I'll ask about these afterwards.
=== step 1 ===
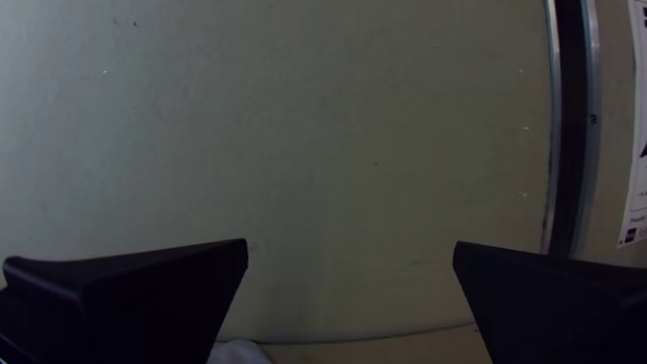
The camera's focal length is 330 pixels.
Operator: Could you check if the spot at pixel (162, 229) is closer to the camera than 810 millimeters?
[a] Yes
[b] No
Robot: [a] Yes
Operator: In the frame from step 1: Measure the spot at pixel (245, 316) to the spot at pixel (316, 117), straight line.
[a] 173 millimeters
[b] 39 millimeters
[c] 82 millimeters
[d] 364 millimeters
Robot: [d] 364 millimeters
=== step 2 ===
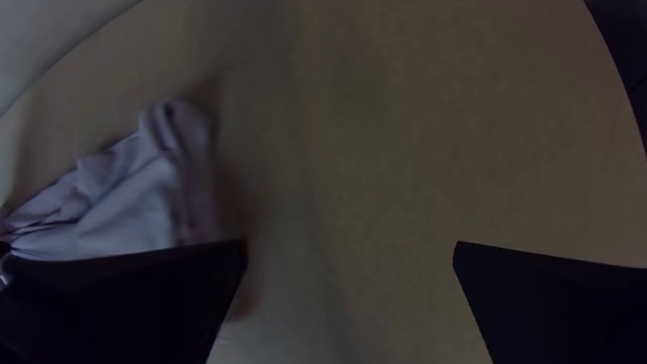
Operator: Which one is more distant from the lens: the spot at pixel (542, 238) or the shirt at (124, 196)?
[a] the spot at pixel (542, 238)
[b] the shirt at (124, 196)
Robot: [b] the shirt at (124, 196)
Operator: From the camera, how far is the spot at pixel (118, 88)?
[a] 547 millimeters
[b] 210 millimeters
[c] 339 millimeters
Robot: [c] 339 millimeters
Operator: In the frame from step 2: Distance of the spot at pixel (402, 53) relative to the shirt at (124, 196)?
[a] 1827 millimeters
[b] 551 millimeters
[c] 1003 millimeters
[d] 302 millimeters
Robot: [d] 302 millimeters
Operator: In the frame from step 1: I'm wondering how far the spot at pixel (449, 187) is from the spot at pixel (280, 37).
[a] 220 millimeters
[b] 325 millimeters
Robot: [b] 325 millimeters
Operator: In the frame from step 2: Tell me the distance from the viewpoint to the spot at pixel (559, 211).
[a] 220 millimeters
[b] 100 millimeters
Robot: [a] 220 millimeters
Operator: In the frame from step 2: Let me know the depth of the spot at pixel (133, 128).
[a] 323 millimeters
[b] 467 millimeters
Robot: [a] 323 millimeters
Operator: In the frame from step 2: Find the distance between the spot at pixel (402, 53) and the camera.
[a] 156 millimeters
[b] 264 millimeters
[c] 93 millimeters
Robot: [b] 264 millimeters
